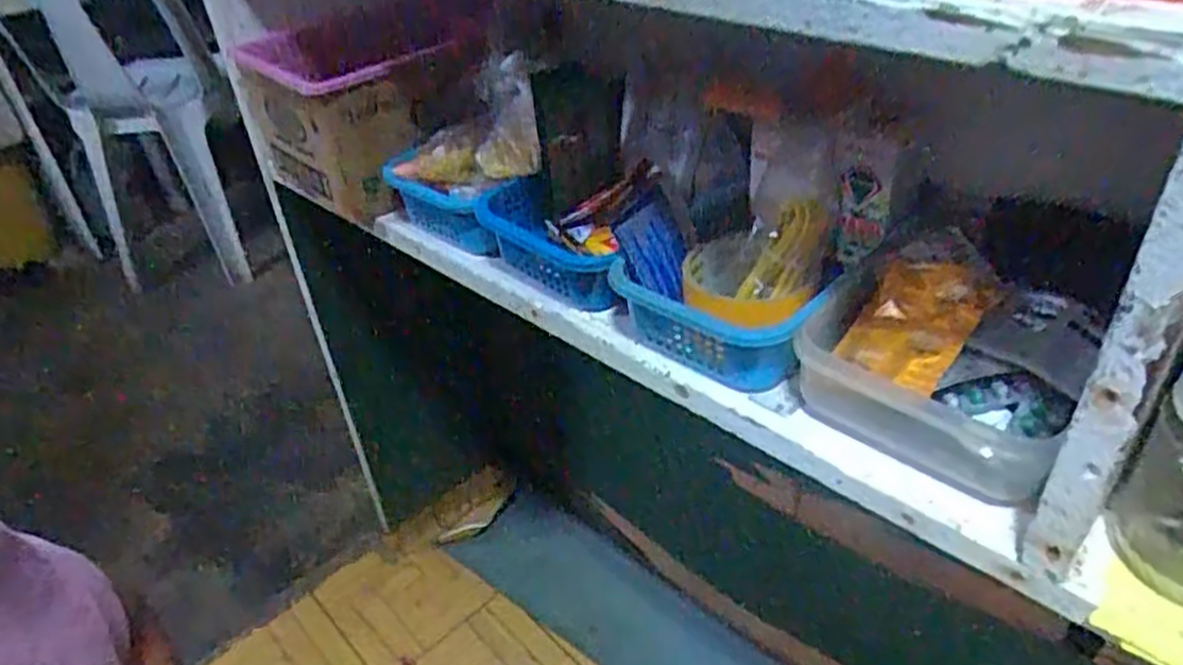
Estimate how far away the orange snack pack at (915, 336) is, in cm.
42.6
